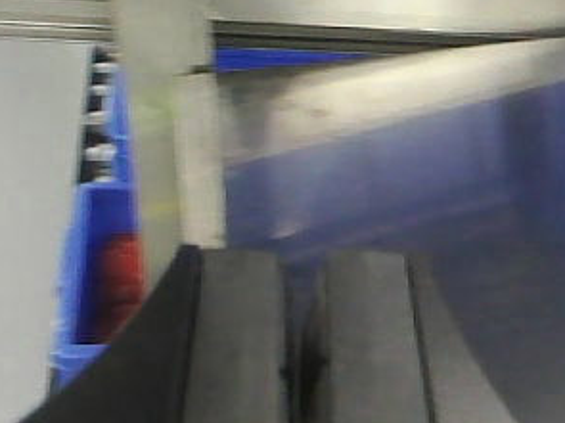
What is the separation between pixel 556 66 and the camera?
0.657m

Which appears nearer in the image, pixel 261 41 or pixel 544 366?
pixel 544 366

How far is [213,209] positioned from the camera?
47.2 centimetres

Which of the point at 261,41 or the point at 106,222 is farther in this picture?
the point at 106,222

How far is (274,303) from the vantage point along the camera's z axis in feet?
0.348

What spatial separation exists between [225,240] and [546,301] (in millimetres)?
148

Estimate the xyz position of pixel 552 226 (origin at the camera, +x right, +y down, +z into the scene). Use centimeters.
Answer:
(12.5, 0.7, 44.2)

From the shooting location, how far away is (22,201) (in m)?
2.053

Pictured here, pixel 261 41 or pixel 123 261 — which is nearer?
pixel 261 41

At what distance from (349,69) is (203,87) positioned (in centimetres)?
10.5

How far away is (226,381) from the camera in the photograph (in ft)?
0.303

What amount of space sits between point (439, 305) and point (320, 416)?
0.025 metres

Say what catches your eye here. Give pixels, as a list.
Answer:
- small blue crate [96, 265]

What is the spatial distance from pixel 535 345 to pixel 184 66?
338 millimetres

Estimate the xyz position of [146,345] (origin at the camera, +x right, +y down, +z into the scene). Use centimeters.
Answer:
(-1.4, 1.3, 9.7)

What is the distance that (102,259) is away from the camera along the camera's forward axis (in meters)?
0.993

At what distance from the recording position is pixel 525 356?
1.172 feet

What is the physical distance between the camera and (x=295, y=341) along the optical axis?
0.108m
